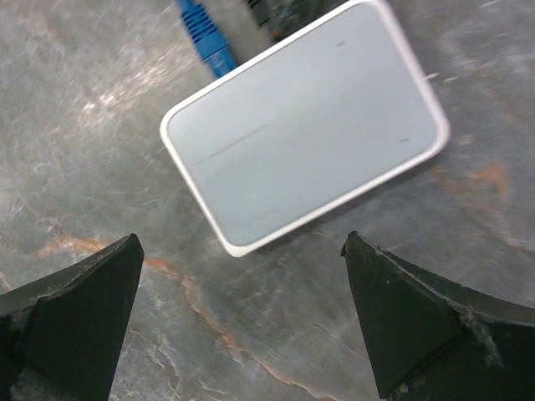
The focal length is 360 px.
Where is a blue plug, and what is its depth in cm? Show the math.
Pixel: (207, 38)
Endpoints: (193, 41), (217, 27)
Apparent span = √((217 − 193)² + (41 − 27)²) = 28 px
Physical span ≈ 1.2 cm
Distance = focal length × physical span ÷ apparent span = 360 × 1.2 ÷ 28 = 15.4 cm
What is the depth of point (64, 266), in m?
0.189
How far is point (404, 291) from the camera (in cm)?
9.7
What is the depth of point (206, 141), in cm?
15.1
